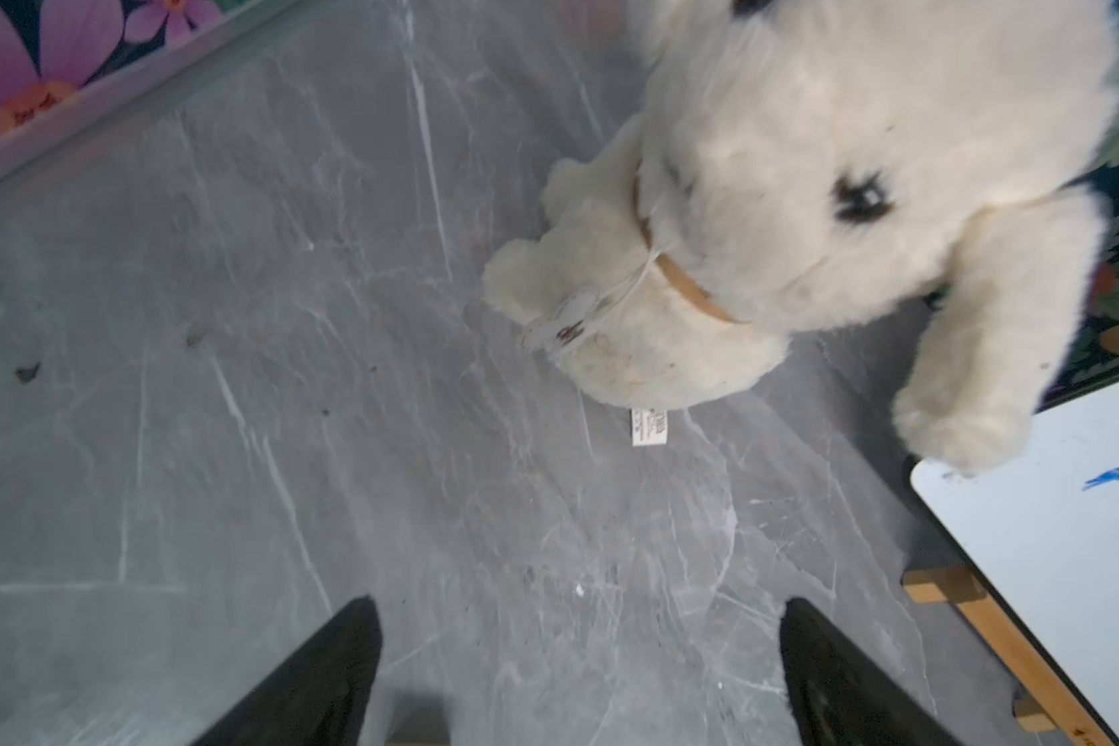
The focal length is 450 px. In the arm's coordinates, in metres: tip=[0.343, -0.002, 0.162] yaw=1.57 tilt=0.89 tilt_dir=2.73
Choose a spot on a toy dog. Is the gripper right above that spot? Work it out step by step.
Toy dog: at (798, 139)
Where the gripper would land: (457, 567)
Gap right in the picture ≈ 0.033 m
Gap up in the picture ≈ 0.097 m
Picture right, in the arm's axes = (cos(yaw), sin(yaw)) = (cos(1.57), sin(1.57)) = (0.001, 1.000)
Picture up, in the arm's axes = (-sin(yaw), cos(yaw)) = (-1.000, 0.001)
Move = gap right × picture right + gap up × picture up = 0.033 × (0.001, 1.000) + 0.097 × (-1.000, 0.001) = (-0.097, 0.033) m
New position = tip + move = (0.343, -0.002) + (-0.097, 0.033) = (0.246, 0.031) m
Distance to move = √((-0.097)² + 0.033²) = 0.102 m
Lined up (within 0.02 m)? 0.102 ≥ 0.02, so no
